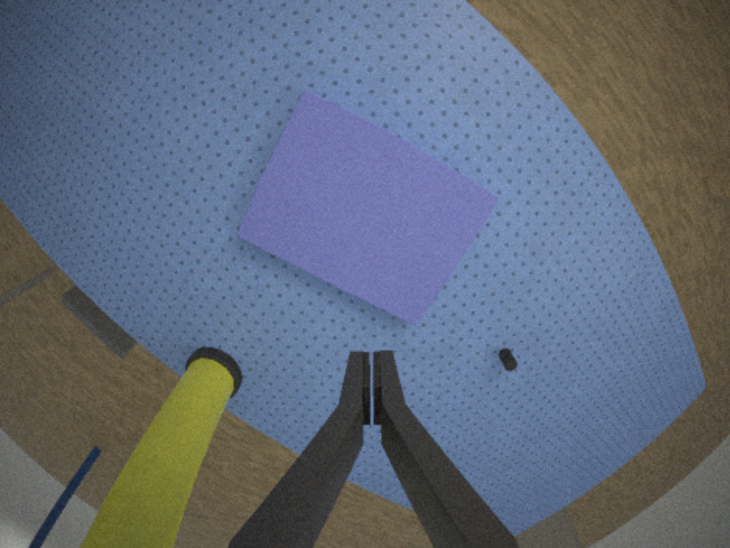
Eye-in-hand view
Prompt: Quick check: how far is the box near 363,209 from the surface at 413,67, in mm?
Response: 171

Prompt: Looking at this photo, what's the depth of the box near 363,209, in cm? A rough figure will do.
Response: 37

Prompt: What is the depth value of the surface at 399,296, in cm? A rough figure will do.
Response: 41

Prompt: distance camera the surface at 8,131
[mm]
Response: 344

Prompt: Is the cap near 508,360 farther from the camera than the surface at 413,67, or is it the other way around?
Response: cap near 508,360

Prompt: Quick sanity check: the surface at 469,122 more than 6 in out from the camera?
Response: yes

